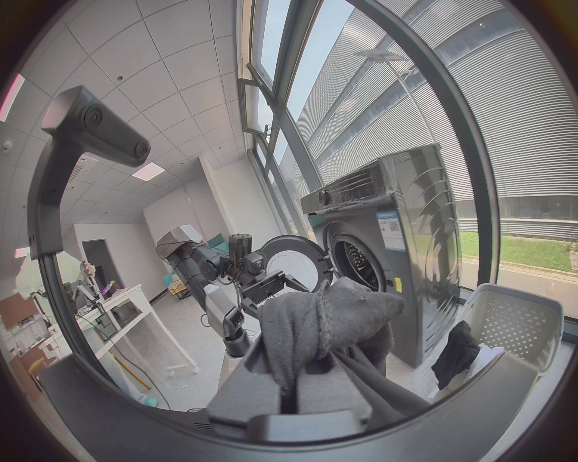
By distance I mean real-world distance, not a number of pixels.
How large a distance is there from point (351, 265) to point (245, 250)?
25.78 inches

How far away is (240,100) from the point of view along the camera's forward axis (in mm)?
2052

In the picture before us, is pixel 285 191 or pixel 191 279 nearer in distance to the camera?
pixel 191 279

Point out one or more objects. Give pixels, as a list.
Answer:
- cloth (327, 318)

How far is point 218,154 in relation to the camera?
3.721 m

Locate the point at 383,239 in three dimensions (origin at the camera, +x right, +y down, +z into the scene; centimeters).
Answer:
(27.0, 2.4, 40.9)

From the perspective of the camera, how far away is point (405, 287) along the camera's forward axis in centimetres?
38.4

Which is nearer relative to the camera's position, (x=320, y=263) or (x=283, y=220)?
(x=320, y=263)

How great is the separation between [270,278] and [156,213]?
19.423 feet

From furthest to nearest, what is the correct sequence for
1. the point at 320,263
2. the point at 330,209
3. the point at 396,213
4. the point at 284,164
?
the point at 284,164
the point at 320,263
the point at 330,209
the point at 396,213

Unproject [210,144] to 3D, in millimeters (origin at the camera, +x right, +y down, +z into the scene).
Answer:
(-1830, -2027, 3155)

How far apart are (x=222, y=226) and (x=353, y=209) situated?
4.788 meters

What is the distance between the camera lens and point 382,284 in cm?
49.7

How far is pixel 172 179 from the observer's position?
3.677m

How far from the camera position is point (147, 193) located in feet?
11.567

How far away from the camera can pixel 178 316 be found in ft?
7.307

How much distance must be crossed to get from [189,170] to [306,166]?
3.725 m

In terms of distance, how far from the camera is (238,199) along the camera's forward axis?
14.953 feet
